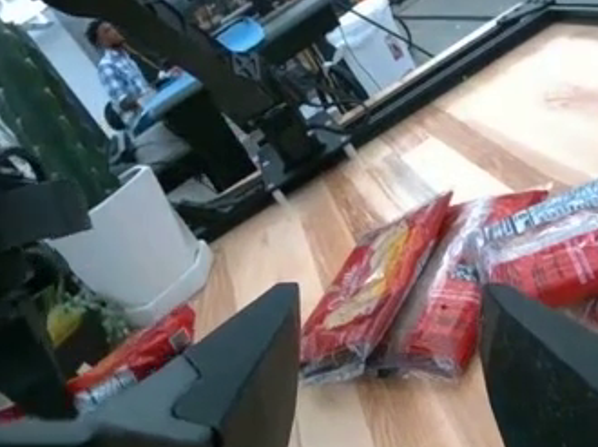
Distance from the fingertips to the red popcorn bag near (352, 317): 11.0 inches.
